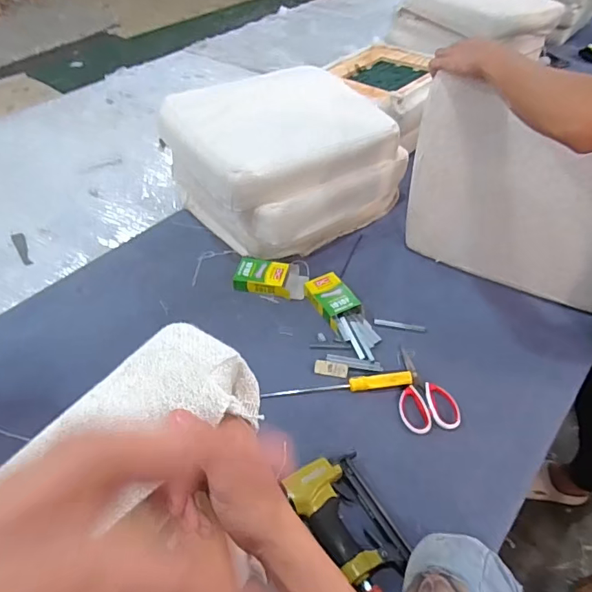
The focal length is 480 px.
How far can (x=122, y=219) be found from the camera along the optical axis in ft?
4.825

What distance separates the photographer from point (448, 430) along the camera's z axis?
2.630ft

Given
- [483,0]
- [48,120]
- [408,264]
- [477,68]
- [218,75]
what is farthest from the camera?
[218,75]

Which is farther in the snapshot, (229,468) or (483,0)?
(483,0)

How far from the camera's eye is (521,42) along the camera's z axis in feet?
5.605

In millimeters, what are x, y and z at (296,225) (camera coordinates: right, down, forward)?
(1, -149, 1019)

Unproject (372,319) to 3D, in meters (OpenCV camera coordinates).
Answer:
(0.156, 0.048, 0.982)

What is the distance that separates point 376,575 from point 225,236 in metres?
0.790

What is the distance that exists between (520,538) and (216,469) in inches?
51.53

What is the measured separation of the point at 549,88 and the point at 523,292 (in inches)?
18.27

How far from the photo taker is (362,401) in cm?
84.4

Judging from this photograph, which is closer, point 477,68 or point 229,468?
point 229,468

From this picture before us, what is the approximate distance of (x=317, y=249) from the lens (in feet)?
3.733

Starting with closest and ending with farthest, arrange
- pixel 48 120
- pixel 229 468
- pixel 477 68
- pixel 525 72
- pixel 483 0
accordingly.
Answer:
pixel 229 468 < pixel 525 72 < pixel 477 68 < pixel 483 0 < pixel 48 120

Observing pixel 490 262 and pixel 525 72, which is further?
pixel 490 262

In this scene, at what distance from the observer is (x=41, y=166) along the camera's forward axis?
167.0cm

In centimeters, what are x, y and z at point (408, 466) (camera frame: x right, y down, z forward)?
(17.8, 27.0, 76.5)

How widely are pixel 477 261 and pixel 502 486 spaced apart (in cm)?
47.5

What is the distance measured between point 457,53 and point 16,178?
1.446 metres

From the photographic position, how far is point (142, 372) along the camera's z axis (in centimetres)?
35.9

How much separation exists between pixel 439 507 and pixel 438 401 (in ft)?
0.597

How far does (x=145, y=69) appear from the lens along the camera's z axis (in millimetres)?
2302

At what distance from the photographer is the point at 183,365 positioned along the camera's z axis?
361 mm
